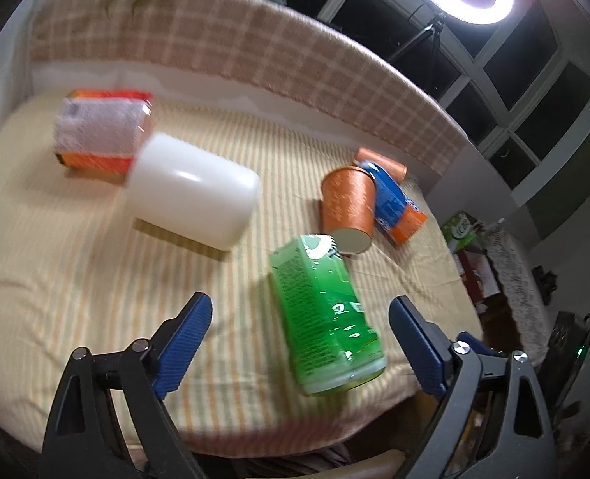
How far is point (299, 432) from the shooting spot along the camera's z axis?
0.145 m

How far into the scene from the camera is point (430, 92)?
1070mm

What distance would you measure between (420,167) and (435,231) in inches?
6.71

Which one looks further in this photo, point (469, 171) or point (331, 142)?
point (469, 171)

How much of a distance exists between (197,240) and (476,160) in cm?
70.2

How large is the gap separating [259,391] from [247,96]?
0.383 metres

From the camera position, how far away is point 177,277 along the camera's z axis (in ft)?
0.568

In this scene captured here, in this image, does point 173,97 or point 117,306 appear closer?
point 117,306

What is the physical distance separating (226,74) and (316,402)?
0.410 metres

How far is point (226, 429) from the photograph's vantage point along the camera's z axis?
4.85 inches

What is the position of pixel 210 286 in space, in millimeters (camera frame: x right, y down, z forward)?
(-68, 39, 184)

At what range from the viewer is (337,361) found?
0.135m

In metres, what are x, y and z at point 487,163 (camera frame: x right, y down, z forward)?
(0.569, -0.219, 0.512)

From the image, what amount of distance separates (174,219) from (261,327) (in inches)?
4.26

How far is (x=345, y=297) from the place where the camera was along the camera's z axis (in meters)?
0.164

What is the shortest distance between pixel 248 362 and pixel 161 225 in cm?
12.5

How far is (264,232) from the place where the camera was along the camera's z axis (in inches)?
9.51

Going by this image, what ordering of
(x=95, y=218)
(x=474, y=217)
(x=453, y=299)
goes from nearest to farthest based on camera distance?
(x=95, y=218)
(x=453, y=299)
(x=474, y=217)

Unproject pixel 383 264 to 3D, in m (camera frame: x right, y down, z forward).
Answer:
(0.118, 0.034, 0.303)

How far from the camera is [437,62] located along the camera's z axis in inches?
34.81

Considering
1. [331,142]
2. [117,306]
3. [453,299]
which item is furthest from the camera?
[331,142]

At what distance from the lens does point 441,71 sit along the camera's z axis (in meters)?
0.937

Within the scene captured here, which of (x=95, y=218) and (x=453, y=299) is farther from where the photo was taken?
(x=453, y=299)
